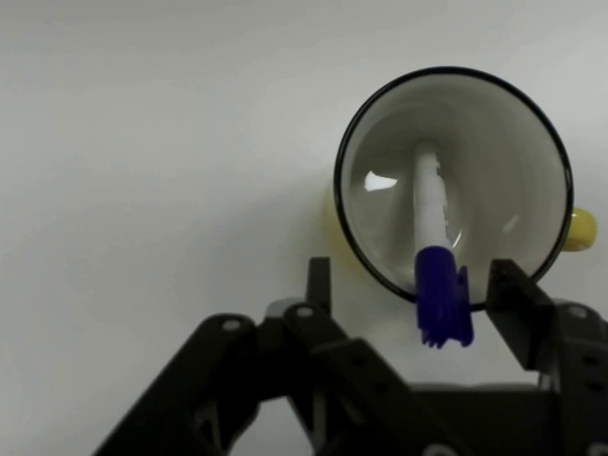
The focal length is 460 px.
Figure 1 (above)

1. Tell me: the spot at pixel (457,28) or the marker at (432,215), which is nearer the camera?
marker at (432,215)
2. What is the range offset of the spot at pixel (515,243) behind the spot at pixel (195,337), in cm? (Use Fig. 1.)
8.5
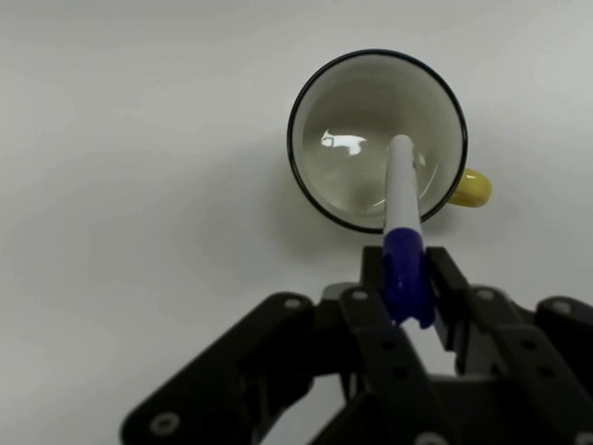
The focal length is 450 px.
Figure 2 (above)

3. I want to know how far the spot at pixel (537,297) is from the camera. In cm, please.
32.4
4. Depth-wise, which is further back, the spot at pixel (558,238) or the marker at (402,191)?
spot at pixel (558,238)
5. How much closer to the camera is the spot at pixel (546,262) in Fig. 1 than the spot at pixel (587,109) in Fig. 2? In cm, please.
15.5
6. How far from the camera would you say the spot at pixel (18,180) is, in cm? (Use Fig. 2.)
31.6
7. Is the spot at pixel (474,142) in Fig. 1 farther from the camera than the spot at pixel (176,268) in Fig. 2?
No
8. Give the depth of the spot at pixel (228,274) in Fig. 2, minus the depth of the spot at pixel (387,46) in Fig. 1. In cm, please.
5.0
